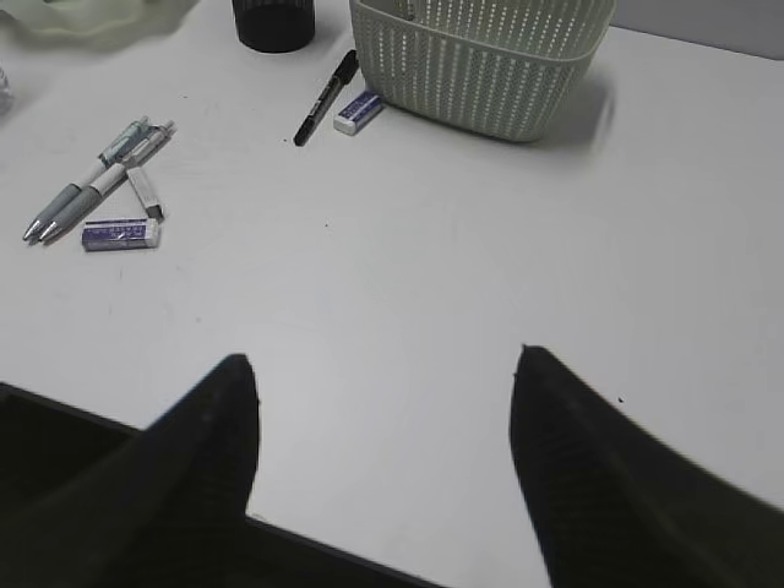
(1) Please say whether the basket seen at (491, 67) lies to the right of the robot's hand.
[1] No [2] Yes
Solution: 2
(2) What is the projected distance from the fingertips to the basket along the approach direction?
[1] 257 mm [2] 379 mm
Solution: 2
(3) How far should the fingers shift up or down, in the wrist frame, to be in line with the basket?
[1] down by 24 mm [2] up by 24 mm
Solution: 2
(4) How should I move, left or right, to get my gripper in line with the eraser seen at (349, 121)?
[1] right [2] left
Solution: 2
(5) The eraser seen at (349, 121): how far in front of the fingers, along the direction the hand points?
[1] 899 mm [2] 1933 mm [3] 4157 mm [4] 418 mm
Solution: 4
